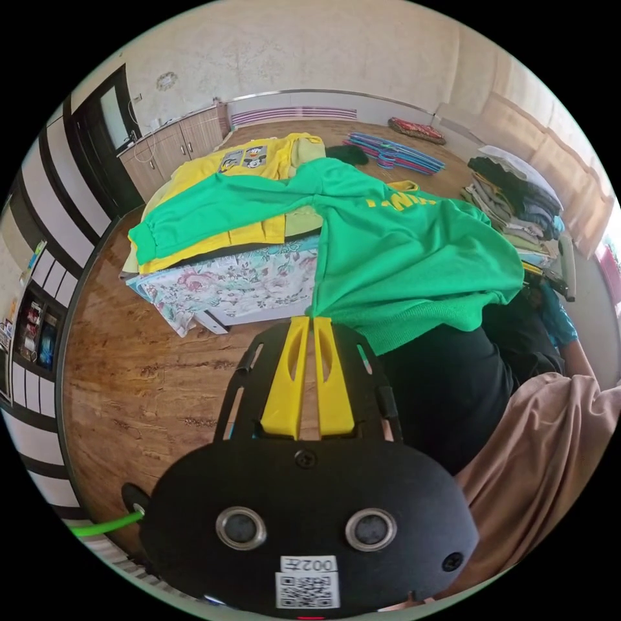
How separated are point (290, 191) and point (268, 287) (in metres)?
0.25

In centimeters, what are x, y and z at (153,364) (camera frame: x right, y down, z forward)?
(-84.4, 26.1, 72.4)

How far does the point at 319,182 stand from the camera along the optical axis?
0.949 ft

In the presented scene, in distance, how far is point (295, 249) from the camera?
36.2 centimetres

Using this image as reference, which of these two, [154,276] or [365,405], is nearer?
[365,405]

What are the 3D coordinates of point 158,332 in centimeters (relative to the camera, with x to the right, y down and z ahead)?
(-86.6, 9.5, 80.0)

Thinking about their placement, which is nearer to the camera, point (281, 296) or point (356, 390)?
point (356, 390)

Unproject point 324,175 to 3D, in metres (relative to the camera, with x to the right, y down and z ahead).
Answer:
(0.023, -0.276, 0.299)

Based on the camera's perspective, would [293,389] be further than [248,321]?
No

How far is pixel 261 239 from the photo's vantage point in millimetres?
337

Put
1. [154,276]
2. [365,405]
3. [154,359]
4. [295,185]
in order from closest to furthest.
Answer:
1. [365,405]
2. [295,185]
3. [154,276]
4. [154,359]

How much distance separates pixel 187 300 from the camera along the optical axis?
1.516ft

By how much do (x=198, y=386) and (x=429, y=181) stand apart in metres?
1.33

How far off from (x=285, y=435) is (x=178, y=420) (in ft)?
3.07

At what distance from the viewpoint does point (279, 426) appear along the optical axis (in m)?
0.06

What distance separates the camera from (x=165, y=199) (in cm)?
33.4

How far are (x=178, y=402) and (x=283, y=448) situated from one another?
3.082 ft

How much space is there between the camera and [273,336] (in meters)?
0.10

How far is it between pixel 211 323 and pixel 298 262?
504 millimetres

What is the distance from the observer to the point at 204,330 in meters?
0.81

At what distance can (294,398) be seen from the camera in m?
0.07

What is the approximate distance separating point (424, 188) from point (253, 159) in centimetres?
60.6

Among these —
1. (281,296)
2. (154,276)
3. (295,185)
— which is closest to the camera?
(295,185)
